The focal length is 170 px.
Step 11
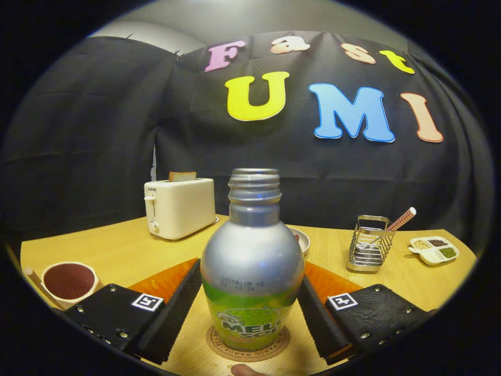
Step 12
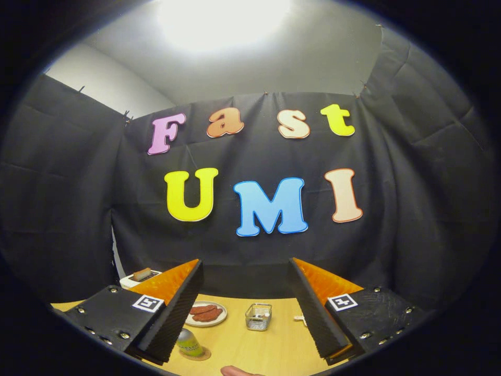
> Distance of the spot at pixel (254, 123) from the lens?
I'd say 86.4 cm.
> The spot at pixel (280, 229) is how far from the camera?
That's 71.4 cm.
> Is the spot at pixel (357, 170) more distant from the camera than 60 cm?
yes
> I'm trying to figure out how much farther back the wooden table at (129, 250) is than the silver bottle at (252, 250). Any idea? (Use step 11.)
It's 20.1 cm deeper.
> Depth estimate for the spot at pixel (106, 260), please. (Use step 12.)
Around 72.9 cm.
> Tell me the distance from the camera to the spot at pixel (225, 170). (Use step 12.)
Roughly 81.6 cm from the viewpoint.
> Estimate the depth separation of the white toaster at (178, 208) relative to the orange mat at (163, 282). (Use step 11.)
Estimated 29.3 cm.
